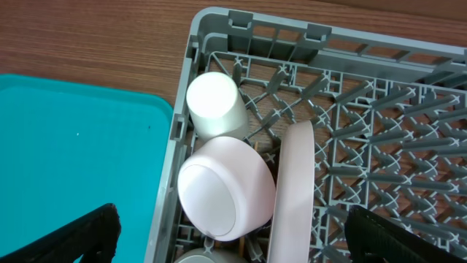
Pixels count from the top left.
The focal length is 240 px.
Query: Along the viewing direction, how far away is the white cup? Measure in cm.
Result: 25.9 centimeters
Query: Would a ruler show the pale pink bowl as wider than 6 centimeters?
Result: Yes
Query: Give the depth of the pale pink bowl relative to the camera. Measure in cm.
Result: 24.0 centimeters
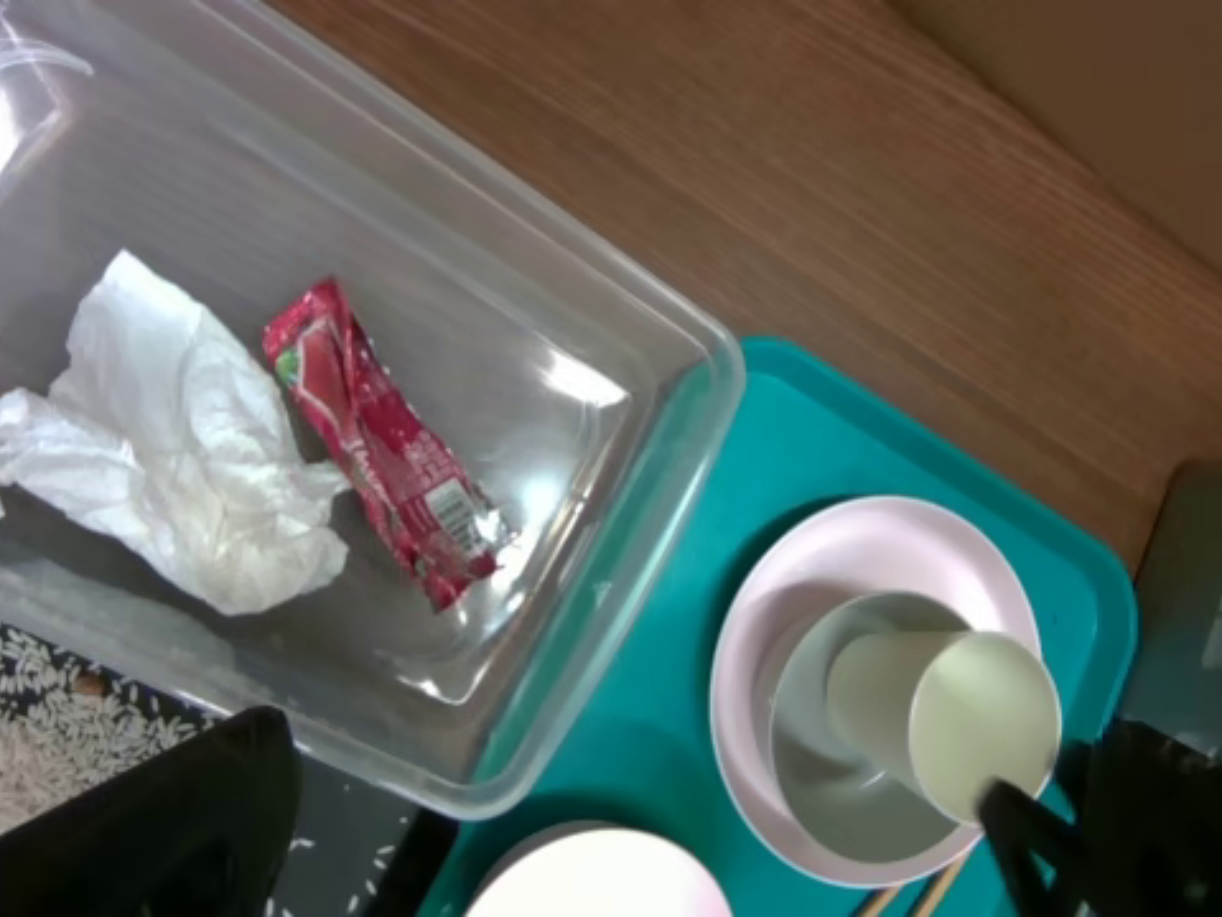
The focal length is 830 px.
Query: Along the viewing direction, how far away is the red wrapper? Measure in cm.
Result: 33.0 centimeters
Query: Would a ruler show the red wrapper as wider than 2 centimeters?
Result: Yes
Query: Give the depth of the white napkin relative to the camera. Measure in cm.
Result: 28.7 centimeters
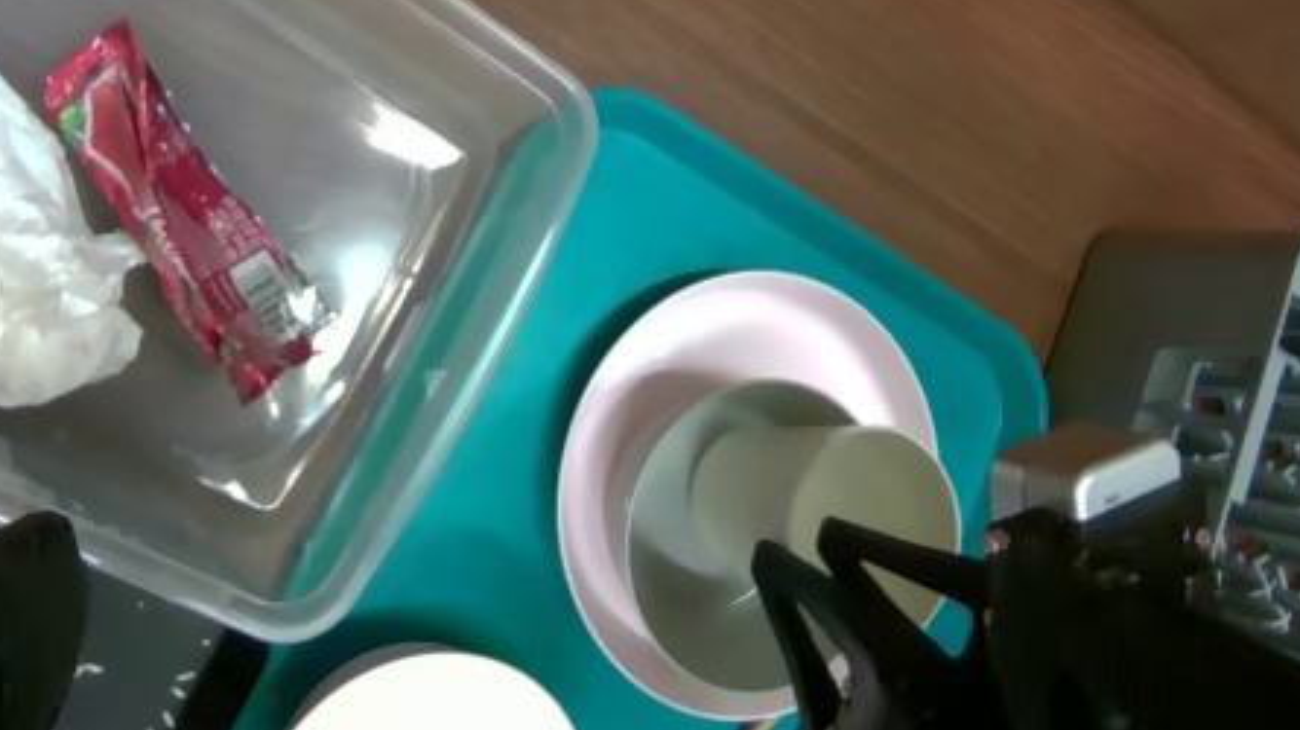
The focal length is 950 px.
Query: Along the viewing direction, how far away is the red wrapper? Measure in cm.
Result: 33.0 centimeters
